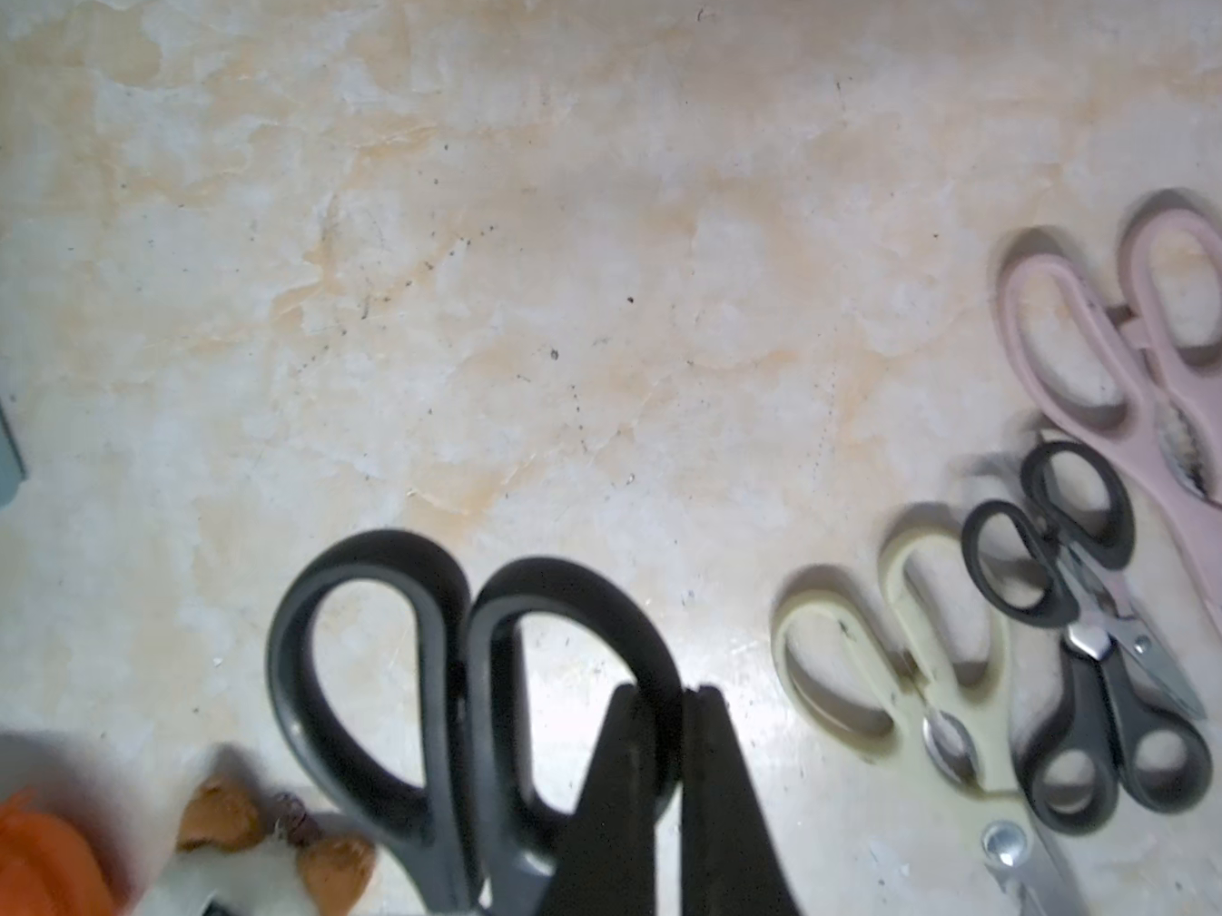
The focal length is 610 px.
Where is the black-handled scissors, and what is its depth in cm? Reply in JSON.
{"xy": [1100, 723], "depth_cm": 22.1}
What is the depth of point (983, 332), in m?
0.21
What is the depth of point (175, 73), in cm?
22.3
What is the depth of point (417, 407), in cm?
23.1
